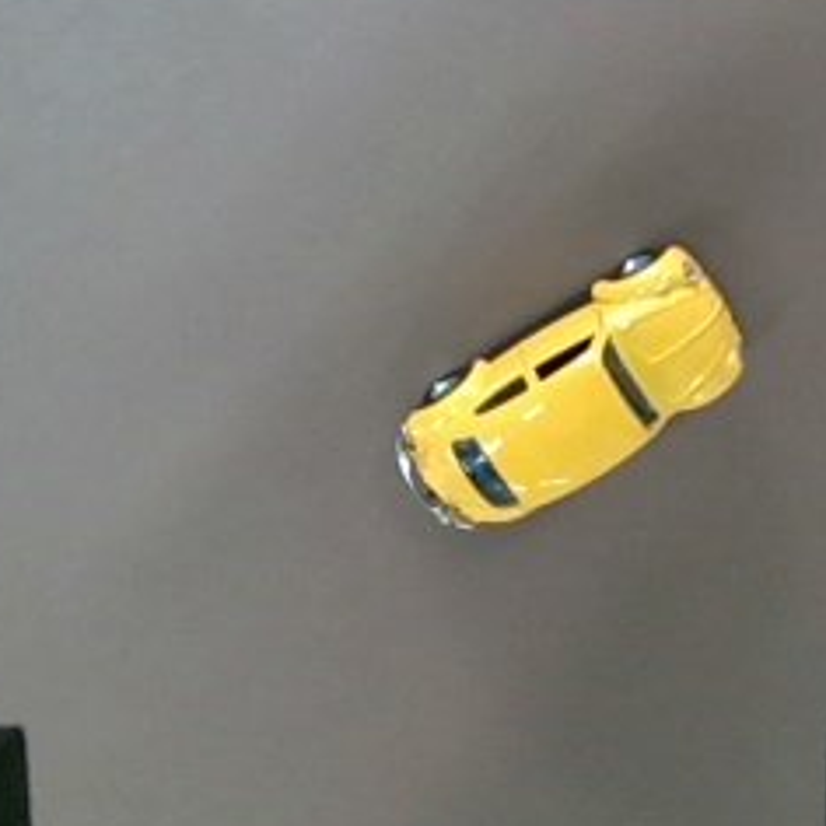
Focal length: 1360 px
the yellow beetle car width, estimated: 1.9 inches
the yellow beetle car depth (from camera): 15.7 inches
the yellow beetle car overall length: 4.4 inches
